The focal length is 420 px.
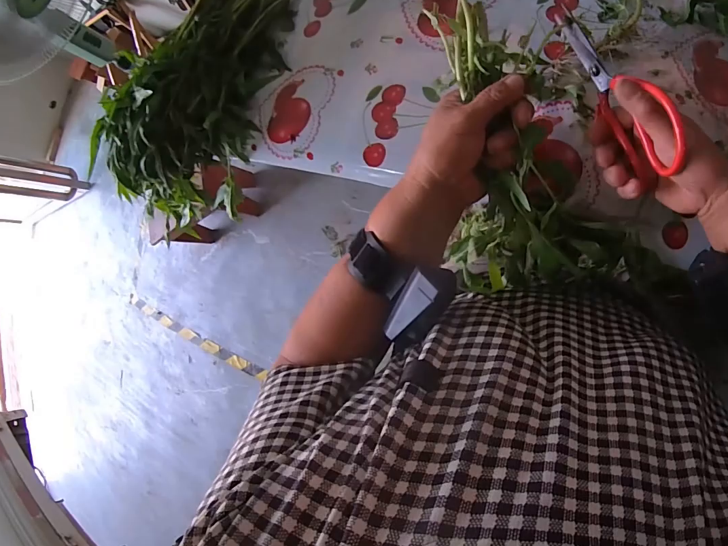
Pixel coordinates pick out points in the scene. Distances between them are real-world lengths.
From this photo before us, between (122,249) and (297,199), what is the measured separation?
4.723 feet

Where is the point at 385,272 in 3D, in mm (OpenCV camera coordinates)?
(17, -1, 336)

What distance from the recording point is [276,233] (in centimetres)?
147.2

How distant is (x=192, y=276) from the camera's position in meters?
1.749

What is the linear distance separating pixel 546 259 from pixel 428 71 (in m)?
0.237

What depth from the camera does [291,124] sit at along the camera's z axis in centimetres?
47.8

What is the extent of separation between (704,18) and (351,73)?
0.405 meters

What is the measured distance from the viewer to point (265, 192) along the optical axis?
1.601 m

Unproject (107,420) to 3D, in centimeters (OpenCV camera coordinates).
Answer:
(-183.4, 92.6, 235.1)

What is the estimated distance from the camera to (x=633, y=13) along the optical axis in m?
0.296

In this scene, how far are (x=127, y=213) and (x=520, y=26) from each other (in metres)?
2.528

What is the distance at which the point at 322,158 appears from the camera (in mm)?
456

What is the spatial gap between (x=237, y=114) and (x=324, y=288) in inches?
11.34

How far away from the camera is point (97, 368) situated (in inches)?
93.58

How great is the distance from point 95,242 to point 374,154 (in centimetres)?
276.5

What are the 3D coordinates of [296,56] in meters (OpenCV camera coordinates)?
(-0.101, -0.278, 0.490)

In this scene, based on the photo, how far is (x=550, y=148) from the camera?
339 mm

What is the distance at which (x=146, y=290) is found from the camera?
1995 millimetres
